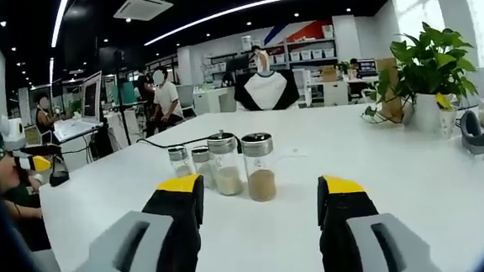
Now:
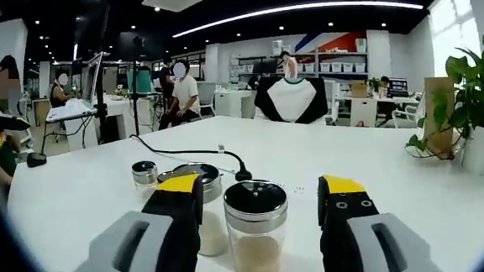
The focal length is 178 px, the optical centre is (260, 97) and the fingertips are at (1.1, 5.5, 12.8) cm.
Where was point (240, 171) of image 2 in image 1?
[239, 147]
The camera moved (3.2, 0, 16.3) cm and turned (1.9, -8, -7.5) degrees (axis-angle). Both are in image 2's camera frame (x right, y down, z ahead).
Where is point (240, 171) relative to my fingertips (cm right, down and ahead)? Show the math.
Match in image 1: (239, 147)
Lens distortion: too large to triangulate
Depth ≈ 35.8 cm
Right of the camera ≈ -4.2 cm
Down from the camera ≈ 15.9 cm
From the fingertips = (right, down, depth) - fingertips = (-4.2, 15.9, 35.8) - (1.1, 5.5, 12.8) = (-5.3, 10.4, 23.0) cm
Between the fingers? no
